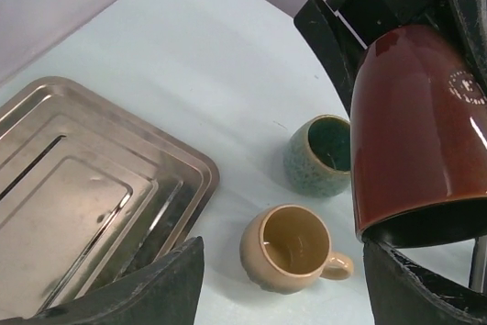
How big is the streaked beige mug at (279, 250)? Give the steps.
Physical size ~ 10.4 cm
Opposite edges: (241, 261), (330, 237)
Apparent size = sqrt((330 - 241)**2 + (261 - 237)**2) = 92 px
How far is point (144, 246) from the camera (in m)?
0.416
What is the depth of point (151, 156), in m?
0.462
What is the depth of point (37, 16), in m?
0.438
